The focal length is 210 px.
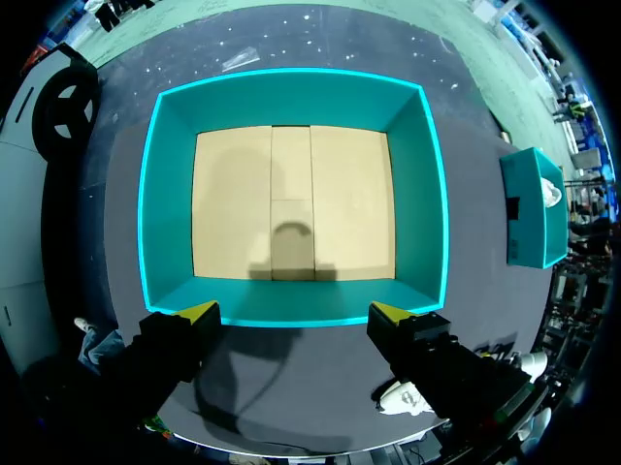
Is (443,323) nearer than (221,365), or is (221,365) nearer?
(443,323)

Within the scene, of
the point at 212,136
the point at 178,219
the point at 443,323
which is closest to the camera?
the point at 443,323

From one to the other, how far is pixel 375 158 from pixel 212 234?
31.3 centimetres

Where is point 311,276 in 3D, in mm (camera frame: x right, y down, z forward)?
(14, 72, 328)

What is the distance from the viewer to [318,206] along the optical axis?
329 millimetres

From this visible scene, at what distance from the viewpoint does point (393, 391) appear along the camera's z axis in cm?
30.5

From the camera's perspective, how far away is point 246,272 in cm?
32.6

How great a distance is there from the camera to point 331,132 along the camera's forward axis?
0.326 metres

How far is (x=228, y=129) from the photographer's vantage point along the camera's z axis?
0.320 metres

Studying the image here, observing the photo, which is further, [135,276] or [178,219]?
[135,276]

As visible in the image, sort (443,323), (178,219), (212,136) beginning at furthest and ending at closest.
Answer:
1. (212,136)
2. (178,219)
3. (443,323)

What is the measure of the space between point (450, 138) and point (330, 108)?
29.9 centimetres

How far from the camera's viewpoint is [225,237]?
32.5 centimetres

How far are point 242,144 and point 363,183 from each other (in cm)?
21.9

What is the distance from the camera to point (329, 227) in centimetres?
33.0

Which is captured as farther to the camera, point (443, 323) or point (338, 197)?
point (338, 197)

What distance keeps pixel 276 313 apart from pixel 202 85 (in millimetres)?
302

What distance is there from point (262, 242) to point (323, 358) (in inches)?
9.77

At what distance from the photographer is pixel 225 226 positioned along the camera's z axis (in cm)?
32.5

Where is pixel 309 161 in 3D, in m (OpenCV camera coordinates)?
(0.009, -0.117, 0.327)

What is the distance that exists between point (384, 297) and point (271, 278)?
0.587 ft

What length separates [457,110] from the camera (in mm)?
338

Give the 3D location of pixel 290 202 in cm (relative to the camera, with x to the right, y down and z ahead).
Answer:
(-2.1, -4.7, 32.8)
